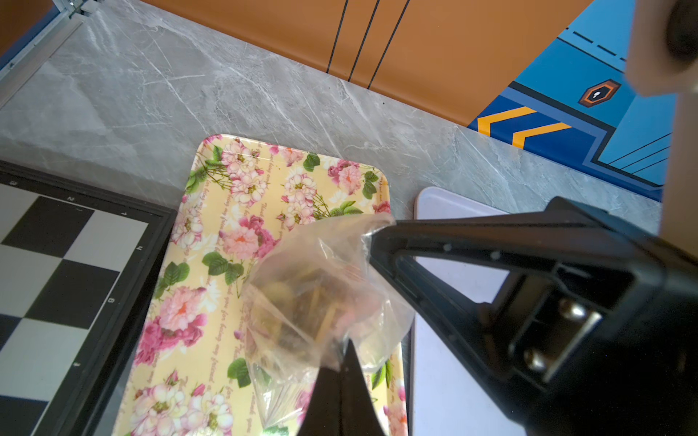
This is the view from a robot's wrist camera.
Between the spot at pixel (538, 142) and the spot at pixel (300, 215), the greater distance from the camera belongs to the spot at pixel (538, 142).
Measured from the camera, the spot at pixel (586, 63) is 34.6 centimeters away.
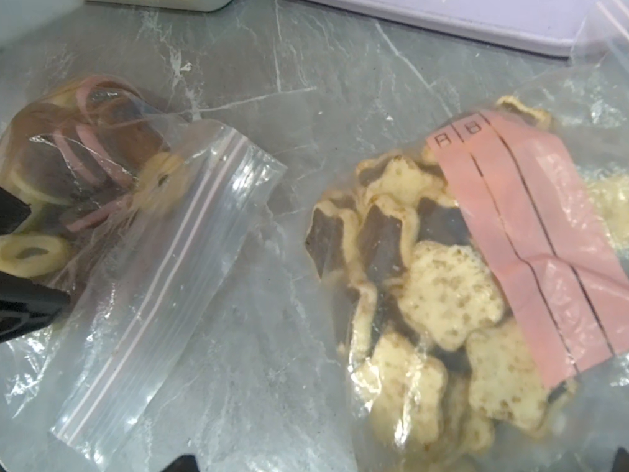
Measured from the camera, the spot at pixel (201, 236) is 21.0 centimeters away.
